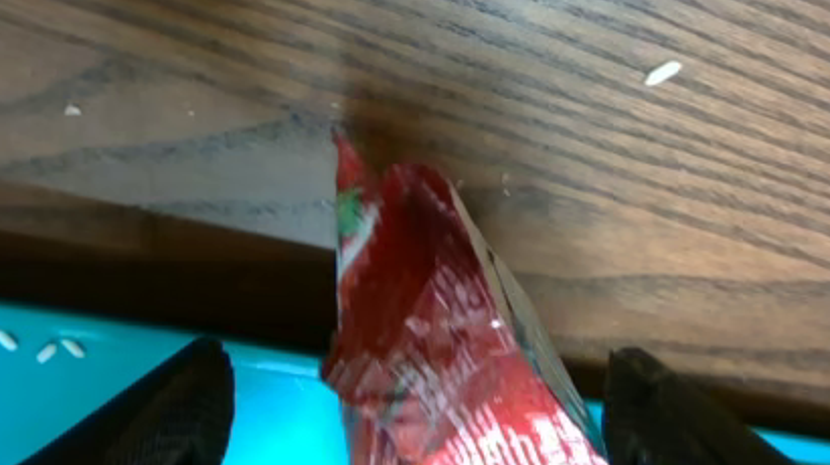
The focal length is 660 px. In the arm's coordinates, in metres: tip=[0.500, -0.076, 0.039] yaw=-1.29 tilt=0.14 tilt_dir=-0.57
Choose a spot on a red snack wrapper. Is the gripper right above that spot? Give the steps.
Red snack wrapper: pixel (470, 425)
Going straight down, the gripper lands at: (411, 349)
Gap right in the picture: about 0.009 m
Gap up in the picture: about -0.013 m
Picture right, in the arm's axes = (cos(yaw), sin(yaw)) = (cos(-1.29), sin(-1.29)) = (0.277, -0.961)
Picture up, in the arm's axes = (-sin(yaw), cos(yaw)) = (0.961, 0.277)
Move = gap right * picture right + gap up * picture up = 0.009 * (0.277, -0.961) + (-0.013) * (0.961, 0.277) = (-0.010, -0.012) m
New position = tip + move = (0.500, -0.076) + (-0.010, -0.012) = (0.490, -0.088) m
Distance to move = sqrt((-0.010)^2 + (-0.012)^2) = 0.016 m
Lined up (within 0.02 m)? 0.016 < 0.02, so yes
